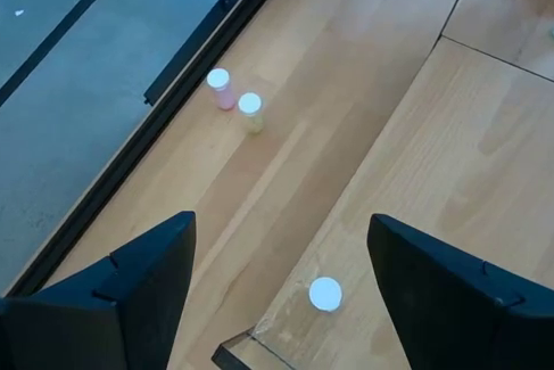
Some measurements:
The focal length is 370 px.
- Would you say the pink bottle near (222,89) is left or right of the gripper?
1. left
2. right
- 1
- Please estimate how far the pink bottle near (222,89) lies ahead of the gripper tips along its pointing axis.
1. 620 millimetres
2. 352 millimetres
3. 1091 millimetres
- 2
